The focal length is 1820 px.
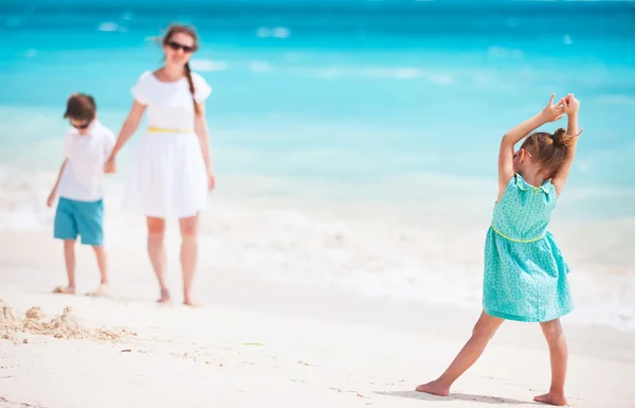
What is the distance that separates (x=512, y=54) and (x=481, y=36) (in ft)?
31.1

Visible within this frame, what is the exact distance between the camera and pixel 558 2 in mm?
63750

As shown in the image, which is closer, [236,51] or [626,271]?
[626,271]

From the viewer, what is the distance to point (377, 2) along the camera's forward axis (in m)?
72.6

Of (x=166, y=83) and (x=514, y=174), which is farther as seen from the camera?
(x=166, y=83)

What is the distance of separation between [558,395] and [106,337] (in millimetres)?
1978

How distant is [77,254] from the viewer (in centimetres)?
1272

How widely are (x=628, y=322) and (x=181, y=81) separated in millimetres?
2833

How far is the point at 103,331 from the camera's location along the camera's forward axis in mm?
7824

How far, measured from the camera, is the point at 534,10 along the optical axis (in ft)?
205

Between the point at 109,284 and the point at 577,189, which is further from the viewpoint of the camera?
the point at 577,189

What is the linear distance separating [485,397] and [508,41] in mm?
37655

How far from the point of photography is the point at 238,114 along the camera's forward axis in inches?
966

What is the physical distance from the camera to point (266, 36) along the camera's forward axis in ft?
159

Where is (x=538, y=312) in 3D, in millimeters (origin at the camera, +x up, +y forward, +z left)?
(-397, 6672, -811)

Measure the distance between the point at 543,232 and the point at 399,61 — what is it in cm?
3100

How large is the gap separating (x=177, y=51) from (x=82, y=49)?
30.4 metres

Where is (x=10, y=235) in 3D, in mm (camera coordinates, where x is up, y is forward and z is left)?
(-236, 13508, 2287)

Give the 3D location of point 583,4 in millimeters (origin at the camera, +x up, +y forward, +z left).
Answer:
(6656, 60750, -8904)

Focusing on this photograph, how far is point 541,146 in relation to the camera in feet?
22.2

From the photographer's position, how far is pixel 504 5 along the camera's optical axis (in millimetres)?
66375

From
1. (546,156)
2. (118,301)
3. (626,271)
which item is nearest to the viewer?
(546,156)

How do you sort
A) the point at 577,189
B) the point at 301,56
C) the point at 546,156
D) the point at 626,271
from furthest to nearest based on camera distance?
the point at 301,56 → the point at 577,189 → the point at 626,271 → the point at 546,156
